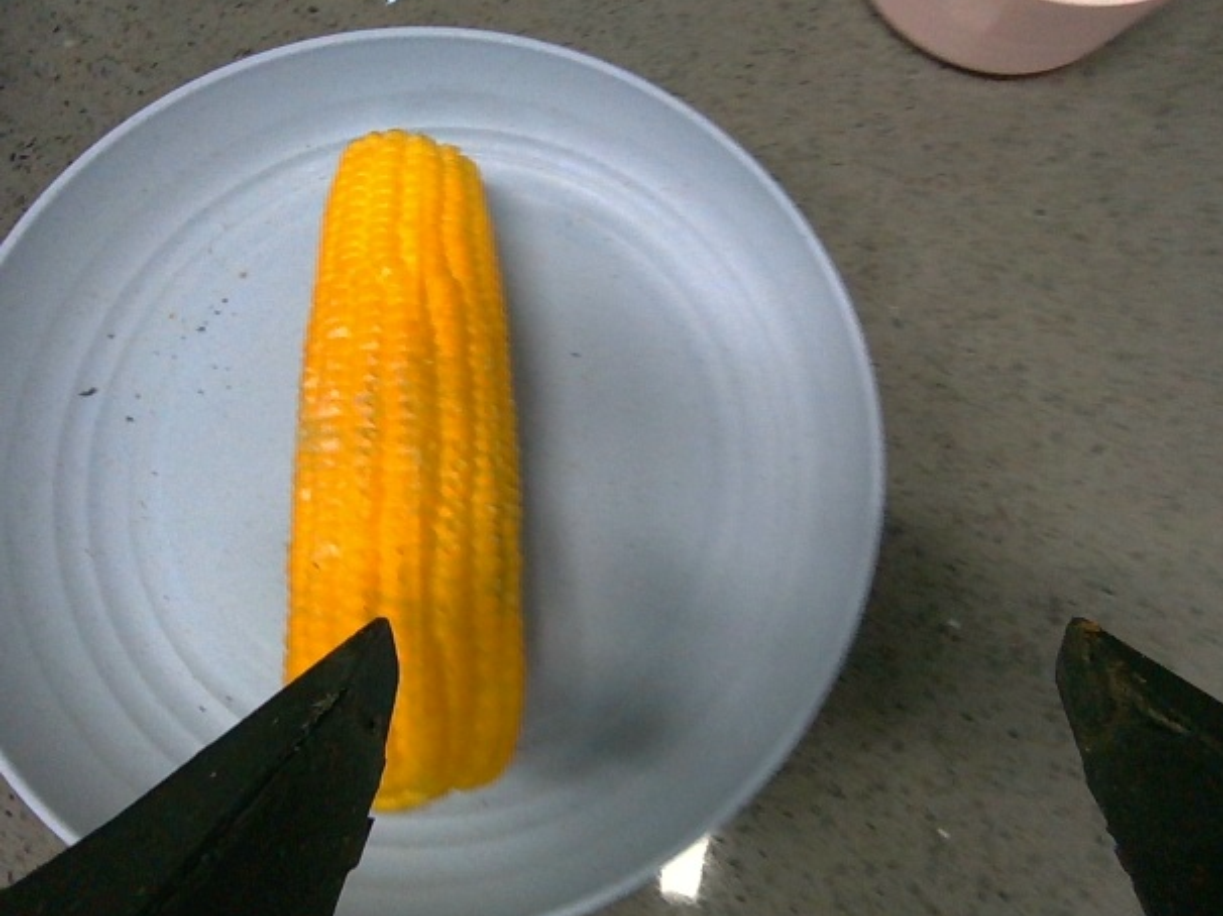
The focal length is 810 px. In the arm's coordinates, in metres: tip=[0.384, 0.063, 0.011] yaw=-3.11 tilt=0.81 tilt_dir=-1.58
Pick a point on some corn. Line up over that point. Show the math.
Corn: pixel (406, 499)
Spot straight below the gripper: (658, 666)
Error right in the image ≈ -0.053 m
Error up in the image ≈ 0.030 m
Image right, in the arm's axes = (cos(yaw), sin(yaw)) = (cos(-3.11), sin(-3.11)) = (-1.000, -0.032)
Image up, in the arm's axes = (-sin(yaw), cos(yaw)) = (0.032, -1.000)
Move = error right × image right + error up × image up = -0.053 × (-1.000, -0.032) + 0.030 × (0.032, -1.000) = (0.054, -0.028) m
Goal = tip + move = (0.384, 0.063) + (0.054, -0.028) = (0.438, 0.035) m
Distance to move = √(0.054² + (-0.028)²) = 0.061 m
Lined up before the move (within 0.02 m)? 0.061 ≥ 0.02, so no
